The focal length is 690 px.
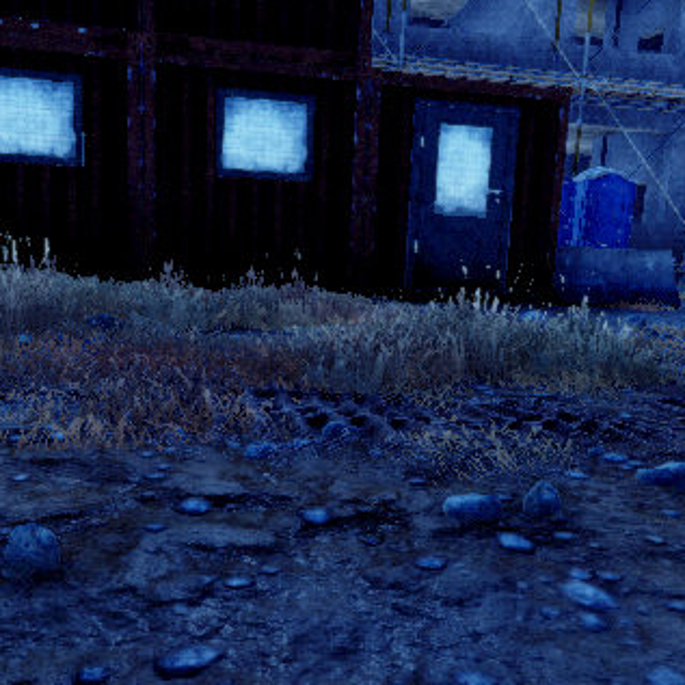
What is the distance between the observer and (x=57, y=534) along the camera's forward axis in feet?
5.17

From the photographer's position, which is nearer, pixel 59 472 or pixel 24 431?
pixel 59 472

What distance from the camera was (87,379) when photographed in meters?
2.97

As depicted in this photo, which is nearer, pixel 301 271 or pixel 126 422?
pixel 126 422

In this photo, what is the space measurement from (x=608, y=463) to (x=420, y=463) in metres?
0.65

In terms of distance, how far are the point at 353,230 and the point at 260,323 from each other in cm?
328

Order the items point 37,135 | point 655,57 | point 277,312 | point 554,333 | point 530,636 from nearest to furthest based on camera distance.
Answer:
point 530,636
point 554,333
point 277,312
point 37,135
point 655,57

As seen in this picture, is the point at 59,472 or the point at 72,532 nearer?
the point at 72,532

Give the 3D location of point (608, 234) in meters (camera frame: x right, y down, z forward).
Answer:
(5.47, -2.20, 14.13)

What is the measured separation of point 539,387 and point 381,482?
1744 millimetres

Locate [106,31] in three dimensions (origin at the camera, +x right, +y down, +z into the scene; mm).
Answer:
(-2459, -3248, 7384)

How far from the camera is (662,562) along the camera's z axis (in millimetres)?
1552

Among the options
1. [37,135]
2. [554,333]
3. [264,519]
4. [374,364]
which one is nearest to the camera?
[264,519]

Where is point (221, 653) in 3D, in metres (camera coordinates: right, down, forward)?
(-0.20, 0.52, 1.15)

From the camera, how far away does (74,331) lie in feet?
14.7

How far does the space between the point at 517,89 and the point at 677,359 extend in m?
4.67

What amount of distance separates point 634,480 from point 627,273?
25.7ft

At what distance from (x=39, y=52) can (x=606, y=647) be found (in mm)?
7899

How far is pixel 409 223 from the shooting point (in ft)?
26.9

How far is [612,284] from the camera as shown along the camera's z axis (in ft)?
30.0

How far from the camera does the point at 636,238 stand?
17317 millimetres

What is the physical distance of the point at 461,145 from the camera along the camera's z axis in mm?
8188

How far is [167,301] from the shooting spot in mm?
5091
